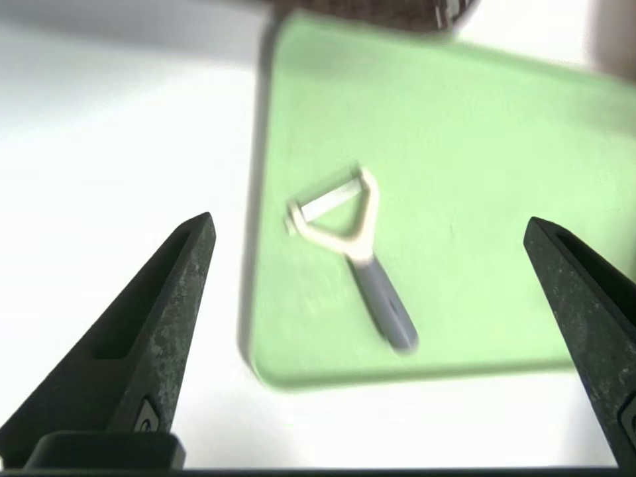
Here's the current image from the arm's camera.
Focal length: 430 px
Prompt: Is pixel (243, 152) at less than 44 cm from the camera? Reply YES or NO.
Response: YES.

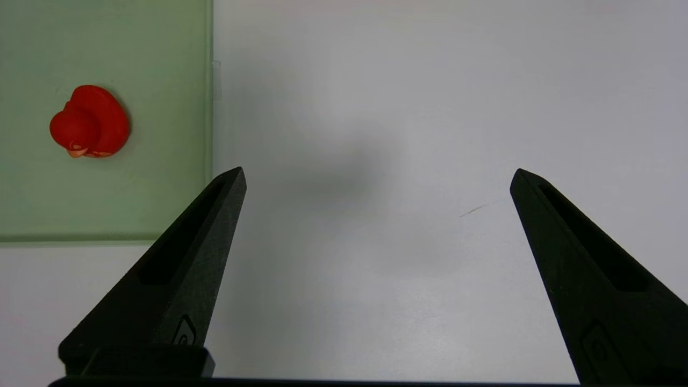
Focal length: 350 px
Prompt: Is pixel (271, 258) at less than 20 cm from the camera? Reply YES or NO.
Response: NO.

